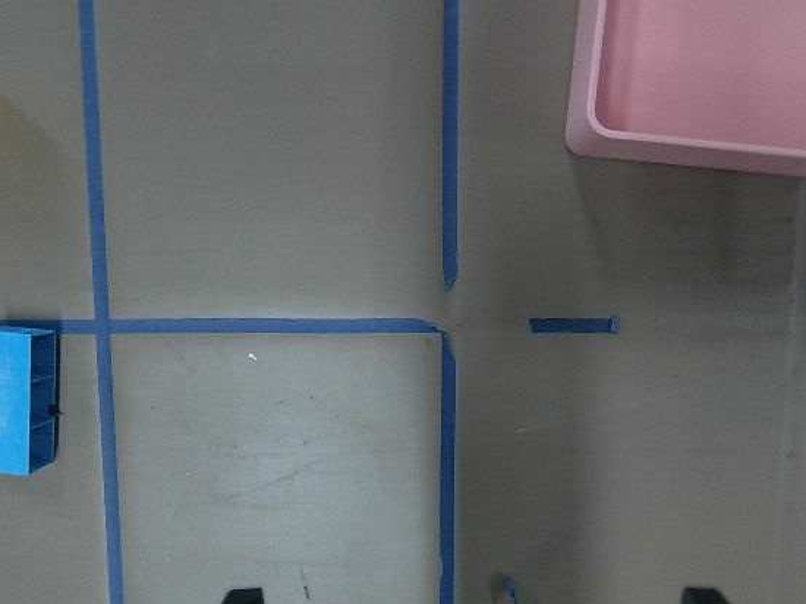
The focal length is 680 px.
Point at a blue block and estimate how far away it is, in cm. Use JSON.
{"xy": [6, 400], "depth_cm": 44.6}
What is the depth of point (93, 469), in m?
0.484
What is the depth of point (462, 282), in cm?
46.8
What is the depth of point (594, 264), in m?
0.467
